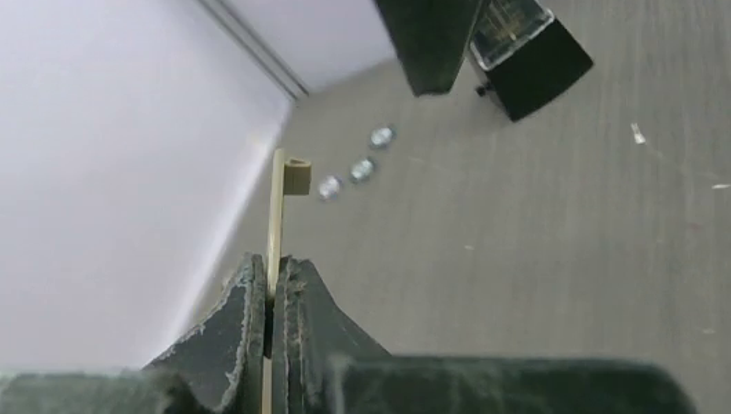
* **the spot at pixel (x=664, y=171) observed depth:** 0.48 meters.
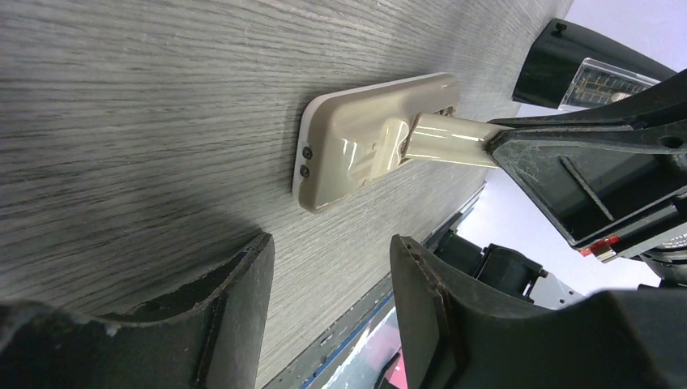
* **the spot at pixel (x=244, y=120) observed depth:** 0.11 meters.
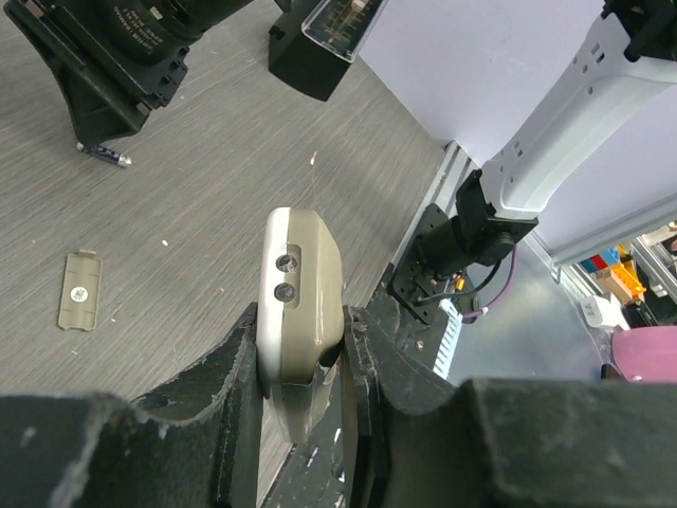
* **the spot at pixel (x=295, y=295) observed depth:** 0.11 meters.
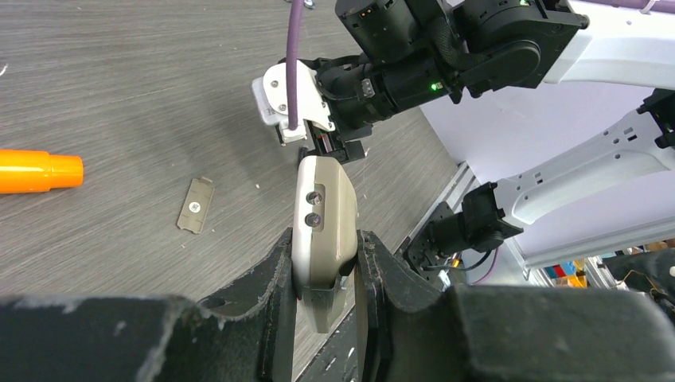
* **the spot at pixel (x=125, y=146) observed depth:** 0.32 meters.
